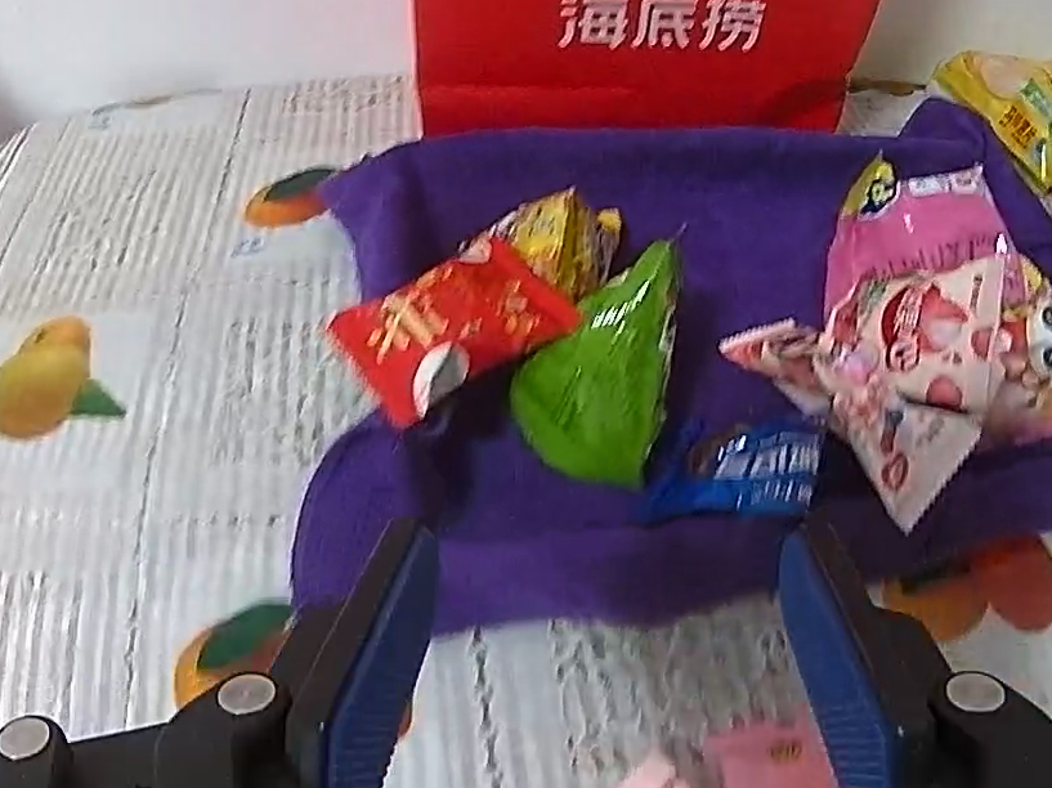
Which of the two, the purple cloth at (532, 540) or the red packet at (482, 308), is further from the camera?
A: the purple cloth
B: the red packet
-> B: the red packet
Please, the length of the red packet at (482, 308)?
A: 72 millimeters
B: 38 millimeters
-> A: 72 millimeters
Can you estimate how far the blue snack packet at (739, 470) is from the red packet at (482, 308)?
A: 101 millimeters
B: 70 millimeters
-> A: 101 millimeters
